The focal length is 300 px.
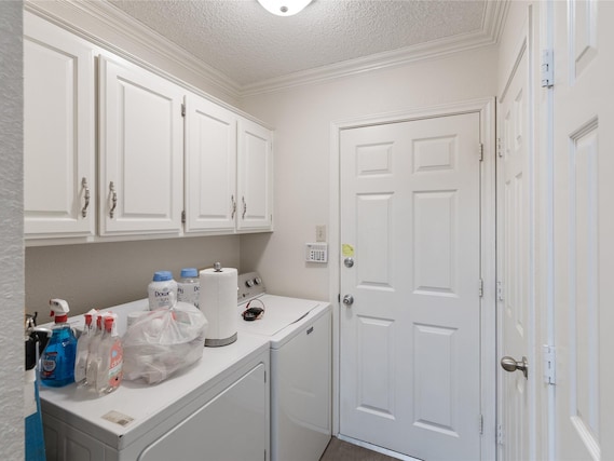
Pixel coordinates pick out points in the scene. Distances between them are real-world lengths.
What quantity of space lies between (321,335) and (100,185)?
4.76 feet

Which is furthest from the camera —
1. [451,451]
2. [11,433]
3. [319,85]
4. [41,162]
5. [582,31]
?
[319,85]

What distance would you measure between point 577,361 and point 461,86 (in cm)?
163

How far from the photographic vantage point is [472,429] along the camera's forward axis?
172cm

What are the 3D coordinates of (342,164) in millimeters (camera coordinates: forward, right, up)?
(2061, 249, 459)

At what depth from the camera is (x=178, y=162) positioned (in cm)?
151

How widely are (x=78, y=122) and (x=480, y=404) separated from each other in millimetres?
2401

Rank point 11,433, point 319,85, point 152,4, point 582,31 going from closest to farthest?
point 11,433 < point 582,31 < point 152,4 < point 319,85

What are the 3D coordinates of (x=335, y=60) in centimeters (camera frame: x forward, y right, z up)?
(200, 19, 115)

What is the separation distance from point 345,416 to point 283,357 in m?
0.96

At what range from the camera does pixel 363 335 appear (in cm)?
201

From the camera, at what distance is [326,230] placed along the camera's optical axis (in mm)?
2117

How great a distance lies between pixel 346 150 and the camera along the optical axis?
2.05 m

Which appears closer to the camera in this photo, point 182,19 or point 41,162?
point 41,162

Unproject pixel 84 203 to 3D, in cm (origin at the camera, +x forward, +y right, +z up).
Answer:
(113, -85, 10)

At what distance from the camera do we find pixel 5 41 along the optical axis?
1.16 feet

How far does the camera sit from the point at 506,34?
4.62ft

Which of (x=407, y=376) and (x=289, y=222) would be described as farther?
(x=289, y=222)

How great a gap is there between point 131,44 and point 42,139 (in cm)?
97

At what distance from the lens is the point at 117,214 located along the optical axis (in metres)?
1.24

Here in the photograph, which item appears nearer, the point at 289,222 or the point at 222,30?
the point at 222,30

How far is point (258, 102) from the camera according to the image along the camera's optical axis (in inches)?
92.4

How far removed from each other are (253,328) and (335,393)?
0.94 metres
